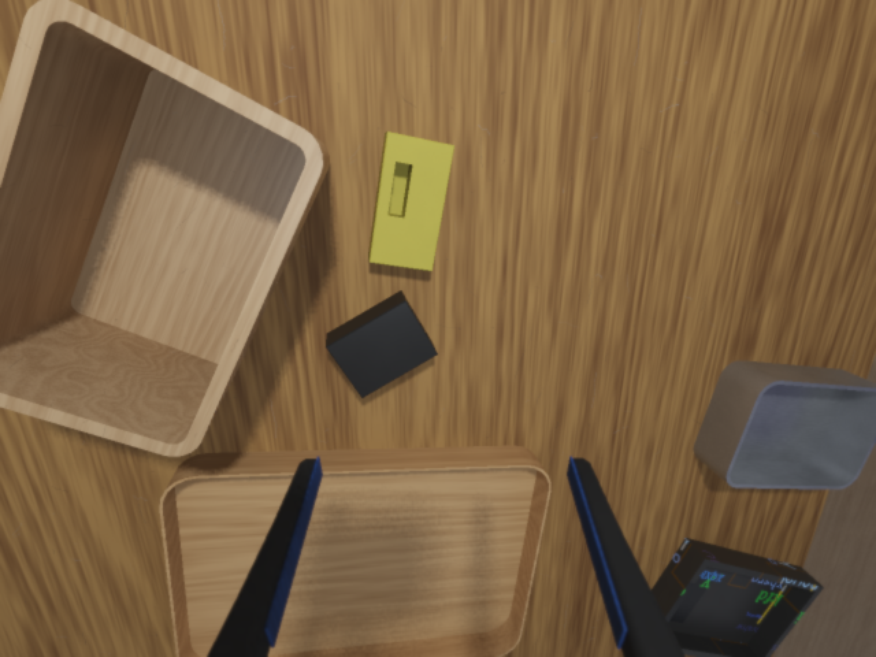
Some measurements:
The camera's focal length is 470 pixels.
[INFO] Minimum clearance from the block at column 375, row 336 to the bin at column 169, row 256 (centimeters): 4
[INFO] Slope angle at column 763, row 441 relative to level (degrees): 0
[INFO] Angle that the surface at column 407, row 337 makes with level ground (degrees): 0
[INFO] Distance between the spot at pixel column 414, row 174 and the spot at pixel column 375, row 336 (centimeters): 9
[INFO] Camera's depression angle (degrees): 68
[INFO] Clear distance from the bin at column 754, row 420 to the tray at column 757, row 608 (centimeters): 7
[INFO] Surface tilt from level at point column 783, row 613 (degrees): 90
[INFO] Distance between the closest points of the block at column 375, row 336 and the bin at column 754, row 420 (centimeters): 21
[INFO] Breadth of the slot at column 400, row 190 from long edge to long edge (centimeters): 1
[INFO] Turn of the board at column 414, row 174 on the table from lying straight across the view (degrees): 80
